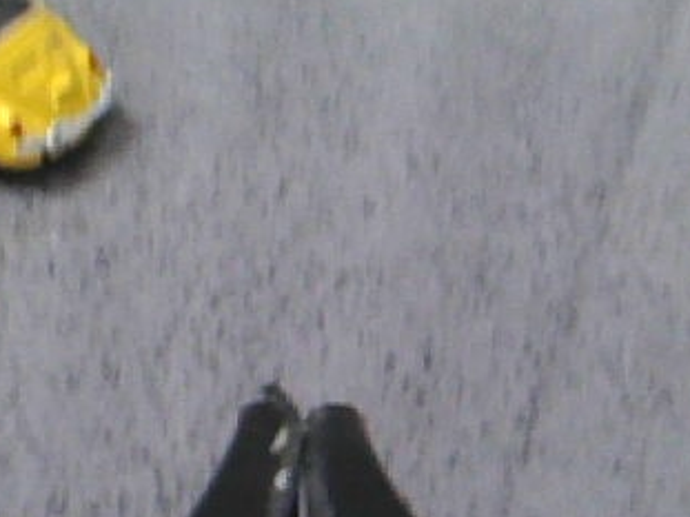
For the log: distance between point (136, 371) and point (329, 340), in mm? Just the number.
38
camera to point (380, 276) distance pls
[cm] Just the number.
23.3
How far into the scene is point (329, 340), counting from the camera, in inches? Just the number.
8.5
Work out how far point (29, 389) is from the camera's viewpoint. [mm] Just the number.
193
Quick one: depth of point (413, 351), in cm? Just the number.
21.6
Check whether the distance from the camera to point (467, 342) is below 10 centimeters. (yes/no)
No.
